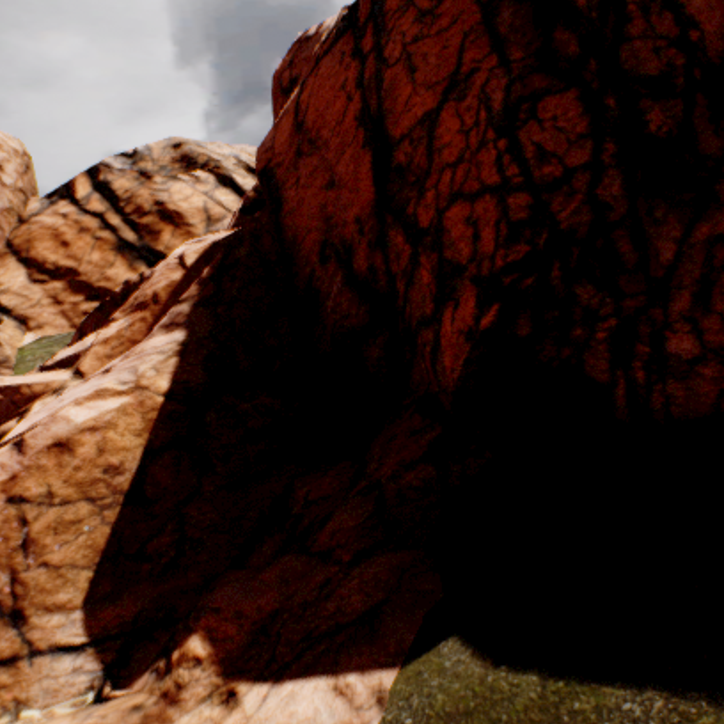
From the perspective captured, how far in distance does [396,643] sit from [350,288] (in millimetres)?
8560

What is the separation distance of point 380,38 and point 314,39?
553 centimetres

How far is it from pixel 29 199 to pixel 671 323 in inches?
1690

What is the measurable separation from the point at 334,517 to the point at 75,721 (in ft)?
16.7

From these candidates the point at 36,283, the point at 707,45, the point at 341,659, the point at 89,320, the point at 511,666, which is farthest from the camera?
the point at 36,283

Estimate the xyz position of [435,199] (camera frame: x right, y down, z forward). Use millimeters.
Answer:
(1396, -3236, 11866)

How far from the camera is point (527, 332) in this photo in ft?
34.7

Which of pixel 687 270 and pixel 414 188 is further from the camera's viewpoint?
pixel 414 188

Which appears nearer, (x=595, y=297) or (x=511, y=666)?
(x=511, y=666)

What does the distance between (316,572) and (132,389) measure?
6382 mm

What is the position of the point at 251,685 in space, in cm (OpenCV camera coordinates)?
(-162, 466, 777)

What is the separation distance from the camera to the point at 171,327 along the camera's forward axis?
15105 mm

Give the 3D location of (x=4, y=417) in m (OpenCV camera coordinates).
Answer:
(-11.37, 1.77, 16.79)

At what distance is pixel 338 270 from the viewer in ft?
47.5

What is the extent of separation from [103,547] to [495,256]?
927 cm

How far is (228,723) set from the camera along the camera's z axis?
24.1 ft

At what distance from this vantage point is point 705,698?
5.61 m

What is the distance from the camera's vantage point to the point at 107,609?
9.97m

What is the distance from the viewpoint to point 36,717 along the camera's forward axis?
28.0ft

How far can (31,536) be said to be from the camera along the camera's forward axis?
10.1 metres

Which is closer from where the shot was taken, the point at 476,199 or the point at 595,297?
the point at 595,297

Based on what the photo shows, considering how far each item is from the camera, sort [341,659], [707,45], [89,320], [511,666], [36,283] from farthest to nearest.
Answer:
[36,283] → [89,320] → [707,45] → [341,659] → [511,666]

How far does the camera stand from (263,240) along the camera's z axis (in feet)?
52.1
